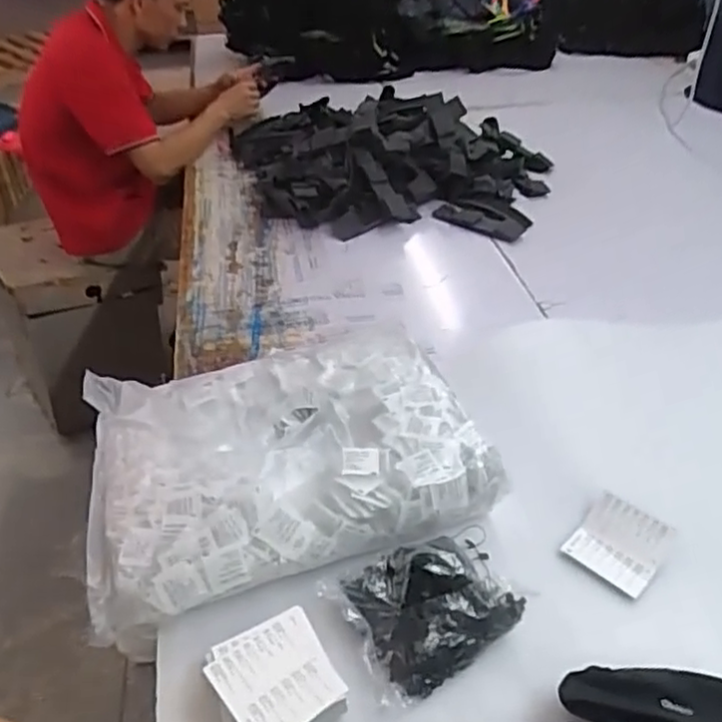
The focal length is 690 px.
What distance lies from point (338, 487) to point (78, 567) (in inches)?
46.12

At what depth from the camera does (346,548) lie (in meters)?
0.728

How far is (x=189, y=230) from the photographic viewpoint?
1404mm

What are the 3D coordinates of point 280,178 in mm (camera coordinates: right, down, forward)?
(-177, -403, 1540)

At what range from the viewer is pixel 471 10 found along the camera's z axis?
8.437 feet

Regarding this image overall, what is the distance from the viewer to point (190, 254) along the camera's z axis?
4.520 feet

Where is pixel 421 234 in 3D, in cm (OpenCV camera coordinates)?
(12.5, -26.2, 144.9)

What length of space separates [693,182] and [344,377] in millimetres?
1318

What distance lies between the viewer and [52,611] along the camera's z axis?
62.05 inches

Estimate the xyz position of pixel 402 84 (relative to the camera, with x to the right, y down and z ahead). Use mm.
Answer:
(138, -924, 2344)

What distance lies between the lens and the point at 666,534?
752mm

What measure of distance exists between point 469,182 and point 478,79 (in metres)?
0.998

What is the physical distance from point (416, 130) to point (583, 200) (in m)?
0.459

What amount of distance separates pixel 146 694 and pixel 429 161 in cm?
130.2

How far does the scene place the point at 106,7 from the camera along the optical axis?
162.5 cm

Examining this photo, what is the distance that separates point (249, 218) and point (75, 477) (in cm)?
96.0

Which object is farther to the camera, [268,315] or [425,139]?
[425,139]

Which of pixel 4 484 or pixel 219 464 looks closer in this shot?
pixel 219 464

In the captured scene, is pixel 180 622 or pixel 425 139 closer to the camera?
pixel 180 622

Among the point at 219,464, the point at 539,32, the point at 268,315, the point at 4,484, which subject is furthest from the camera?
the point at 539,32

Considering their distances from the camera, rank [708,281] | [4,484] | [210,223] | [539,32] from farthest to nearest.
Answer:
[539,32]
[4,484]
[708,281]
[210,223]

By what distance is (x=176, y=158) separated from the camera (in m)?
1.729

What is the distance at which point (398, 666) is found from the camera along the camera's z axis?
0.637 meters
